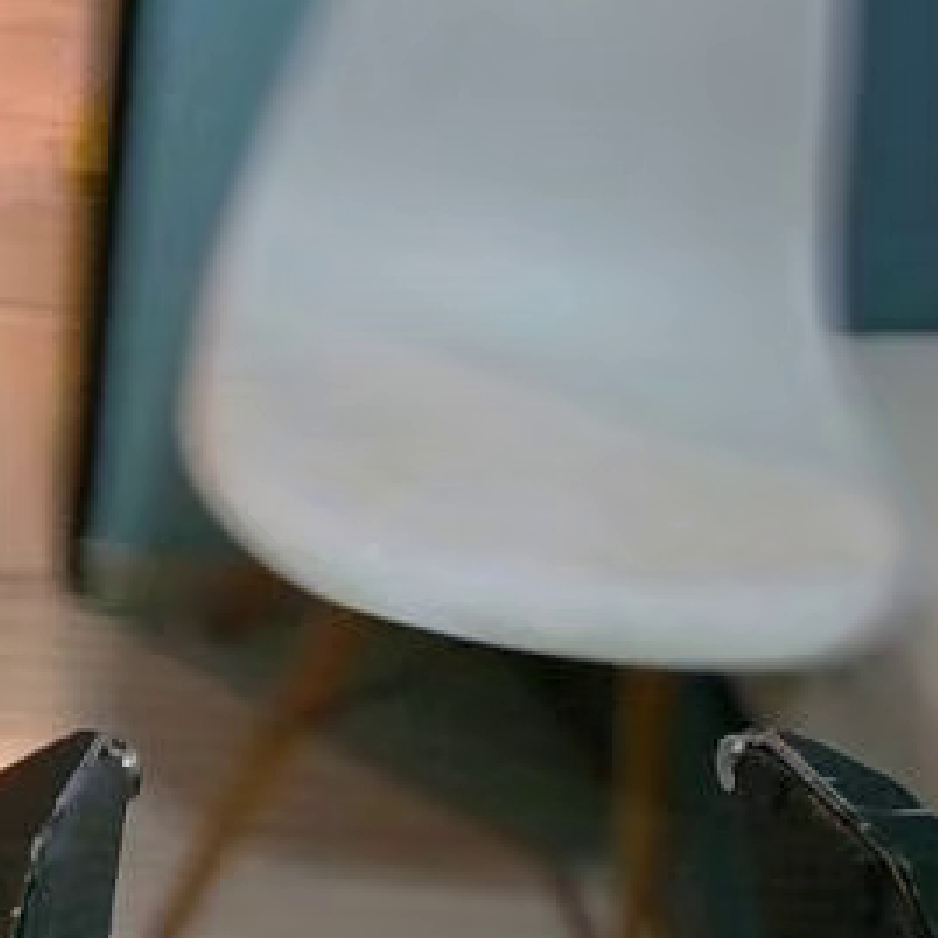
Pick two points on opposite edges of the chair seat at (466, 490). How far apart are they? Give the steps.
Actual size ≈ 41.4 cm
Edges: (192, 458), (901, 541)
Size in the image = √((901 − 192)² + (541 − 458)²) = 714 px
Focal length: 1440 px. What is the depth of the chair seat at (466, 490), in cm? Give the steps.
Depth = focal length × actual size ÷ size in the image = 1440 × 41.4 ÷ 714 = 83.5 cm
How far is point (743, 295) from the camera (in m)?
0.937
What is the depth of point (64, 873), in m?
0.092
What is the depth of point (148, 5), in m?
0.951
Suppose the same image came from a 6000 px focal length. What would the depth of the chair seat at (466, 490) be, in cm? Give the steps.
Depth = focal length × actual size ÷ size in the image = 6000 × 41.4 ÷ 714 = 347.9 cm
